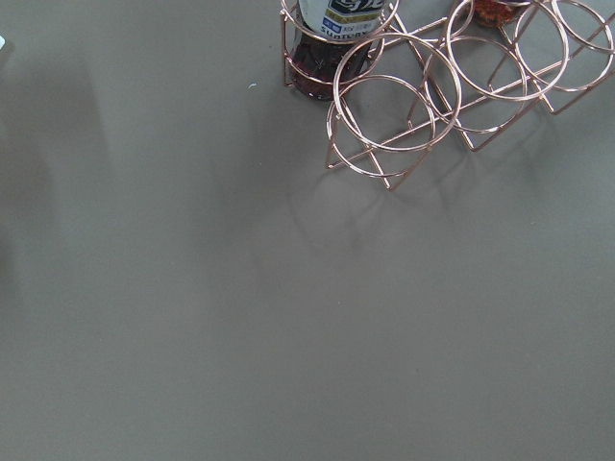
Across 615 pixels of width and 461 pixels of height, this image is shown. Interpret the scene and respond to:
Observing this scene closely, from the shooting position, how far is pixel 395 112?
43.1 cm

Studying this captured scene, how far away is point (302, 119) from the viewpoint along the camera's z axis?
0.43 m

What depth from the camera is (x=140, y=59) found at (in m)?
0.43

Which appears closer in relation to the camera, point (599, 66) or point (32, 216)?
point (32, 216)

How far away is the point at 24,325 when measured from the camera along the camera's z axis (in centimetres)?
38.4

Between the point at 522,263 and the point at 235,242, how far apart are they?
10.33 inches

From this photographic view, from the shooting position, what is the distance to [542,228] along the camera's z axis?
0.42 m

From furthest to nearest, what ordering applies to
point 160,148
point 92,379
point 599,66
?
point 599,66 → point 160,148 → point 92,379

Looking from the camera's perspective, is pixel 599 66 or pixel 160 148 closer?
pixel 160 148

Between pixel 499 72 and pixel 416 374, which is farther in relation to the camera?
pixel 499 72

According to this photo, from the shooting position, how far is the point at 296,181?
1.363ft

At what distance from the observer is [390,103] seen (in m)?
0.43

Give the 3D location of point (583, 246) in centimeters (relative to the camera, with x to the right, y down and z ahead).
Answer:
(25.6, 1.2, 41.5)

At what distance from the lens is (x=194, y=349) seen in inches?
15.20

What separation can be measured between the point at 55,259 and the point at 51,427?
0.14 meters

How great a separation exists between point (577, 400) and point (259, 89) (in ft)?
1.32

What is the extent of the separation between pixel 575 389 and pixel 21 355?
0.48 metres

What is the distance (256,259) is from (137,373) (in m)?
0.14

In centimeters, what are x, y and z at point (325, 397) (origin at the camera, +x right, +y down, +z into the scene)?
(1.5, 14.1, 38.4)

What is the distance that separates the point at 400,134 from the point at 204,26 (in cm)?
21.9

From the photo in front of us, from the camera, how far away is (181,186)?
410mm

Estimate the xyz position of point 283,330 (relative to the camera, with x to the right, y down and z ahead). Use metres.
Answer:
(-0.021, 0.086, 0.392)

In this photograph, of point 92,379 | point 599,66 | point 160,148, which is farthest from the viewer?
point 599,66
